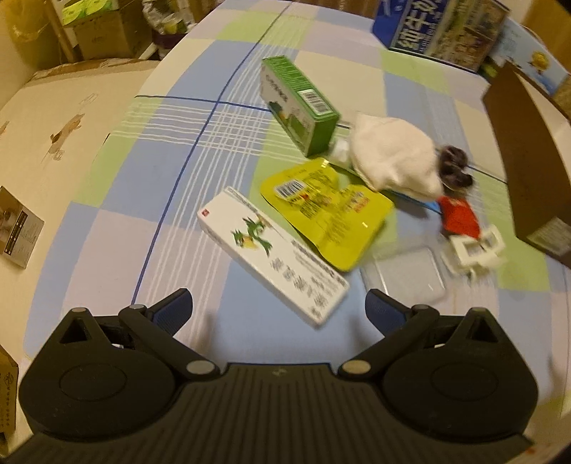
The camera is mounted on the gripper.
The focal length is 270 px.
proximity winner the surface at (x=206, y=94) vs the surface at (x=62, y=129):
The surface at (x=206, y=94)
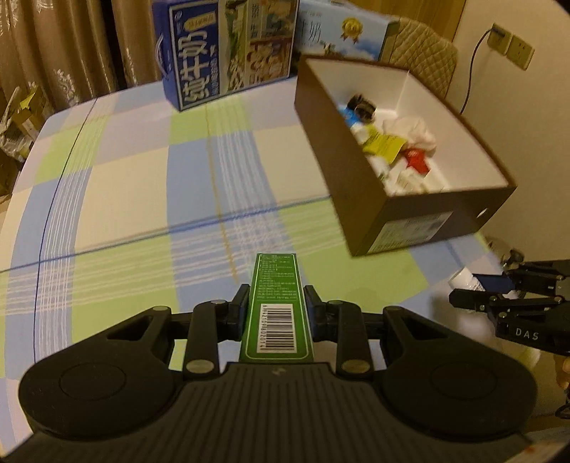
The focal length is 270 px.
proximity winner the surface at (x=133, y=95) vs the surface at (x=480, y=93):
The surface at (x=133, y=95)
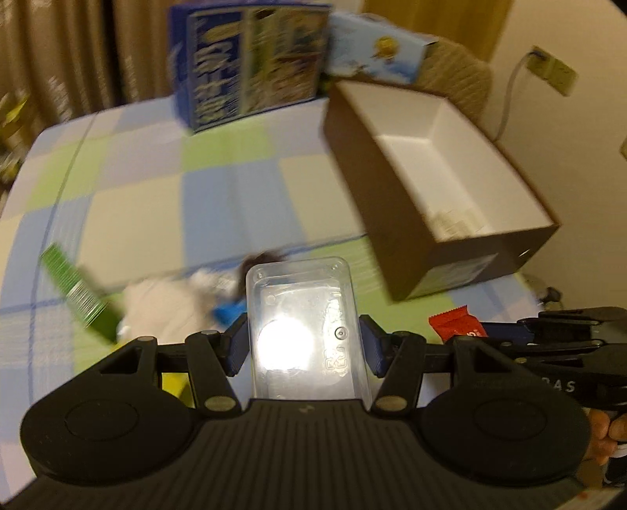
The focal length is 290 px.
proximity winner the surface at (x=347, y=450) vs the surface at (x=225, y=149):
The surface at (x=347, y=450)
